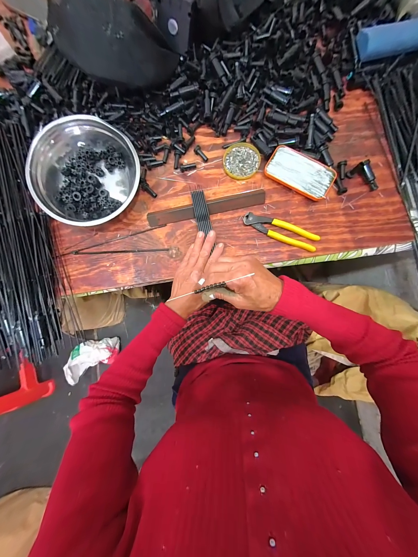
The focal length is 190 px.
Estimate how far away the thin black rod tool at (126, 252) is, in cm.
44.0
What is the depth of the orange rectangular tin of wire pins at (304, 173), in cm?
42.9
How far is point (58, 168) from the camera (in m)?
0.375
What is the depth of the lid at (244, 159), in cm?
44.7
